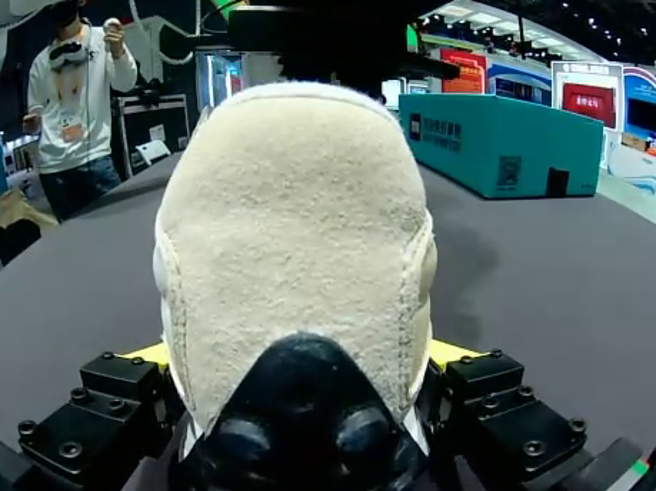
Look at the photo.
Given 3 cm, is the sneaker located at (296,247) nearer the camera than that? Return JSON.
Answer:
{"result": false}
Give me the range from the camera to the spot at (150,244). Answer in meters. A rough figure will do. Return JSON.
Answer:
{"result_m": 0.27}
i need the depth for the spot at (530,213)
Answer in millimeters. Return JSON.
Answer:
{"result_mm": 323}
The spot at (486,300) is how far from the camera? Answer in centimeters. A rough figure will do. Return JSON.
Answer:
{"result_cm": 18}
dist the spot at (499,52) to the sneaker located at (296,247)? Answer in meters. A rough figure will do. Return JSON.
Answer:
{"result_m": 7.47}
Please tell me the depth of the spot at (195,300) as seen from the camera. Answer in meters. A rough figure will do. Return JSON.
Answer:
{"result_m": 0.06}
